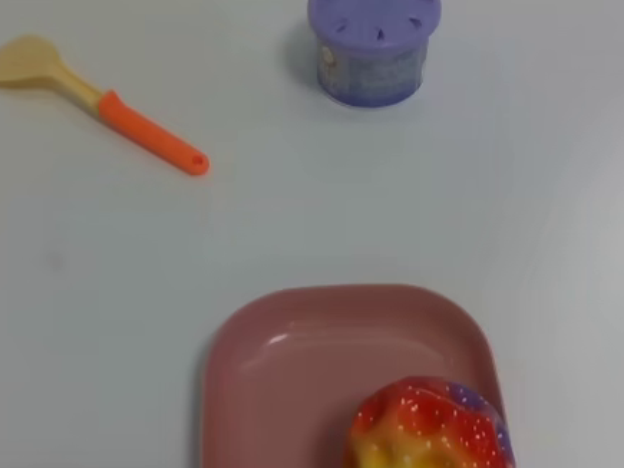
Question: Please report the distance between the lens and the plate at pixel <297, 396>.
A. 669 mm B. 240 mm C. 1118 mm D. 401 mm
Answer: D

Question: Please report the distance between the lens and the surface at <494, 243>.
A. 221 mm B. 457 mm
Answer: B

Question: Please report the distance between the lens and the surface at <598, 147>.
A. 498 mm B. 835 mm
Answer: A

